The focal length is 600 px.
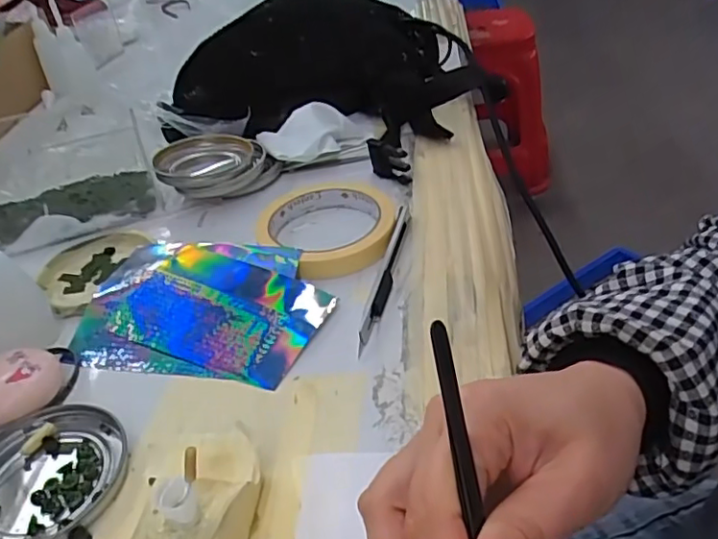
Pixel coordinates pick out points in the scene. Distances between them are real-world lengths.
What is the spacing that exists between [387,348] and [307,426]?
2.57 inches

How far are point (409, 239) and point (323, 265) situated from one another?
0.064 meters

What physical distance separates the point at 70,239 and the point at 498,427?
38.9cm

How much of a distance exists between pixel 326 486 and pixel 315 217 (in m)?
0.233

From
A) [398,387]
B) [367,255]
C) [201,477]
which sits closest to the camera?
[201,477]

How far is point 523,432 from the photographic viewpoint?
8.15 inches

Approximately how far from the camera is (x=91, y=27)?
2.755ft

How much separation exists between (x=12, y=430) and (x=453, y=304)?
24.6 centimetres

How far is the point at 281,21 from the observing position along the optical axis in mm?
600

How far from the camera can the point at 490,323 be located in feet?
1.119

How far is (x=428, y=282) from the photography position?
373 millimetres

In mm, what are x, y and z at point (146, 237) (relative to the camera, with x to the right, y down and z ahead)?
(-155, -23, 445)

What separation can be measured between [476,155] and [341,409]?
267 mm

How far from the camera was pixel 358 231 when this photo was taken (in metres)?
0.457

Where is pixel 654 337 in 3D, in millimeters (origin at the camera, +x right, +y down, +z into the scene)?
(125, 29, 249)

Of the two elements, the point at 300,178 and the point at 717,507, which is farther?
the point at 300,178

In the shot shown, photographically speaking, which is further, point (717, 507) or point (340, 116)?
point (340, 116)

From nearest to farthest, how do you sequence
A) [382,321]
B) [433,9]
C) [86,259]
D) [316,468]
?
1. [316,468]
2. [382,321]
3. [86,259]
4. [433,9]

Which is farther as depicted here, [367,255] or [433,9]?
[433,9]

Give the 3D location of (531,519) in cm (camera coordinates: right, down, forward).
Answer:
(5.6, 8.1, 19.1)

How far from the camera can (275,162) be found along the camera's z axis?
50.8 centimetres

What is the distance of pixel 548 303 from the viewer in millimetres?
1313

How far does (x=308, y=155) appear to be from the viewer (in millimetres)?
506
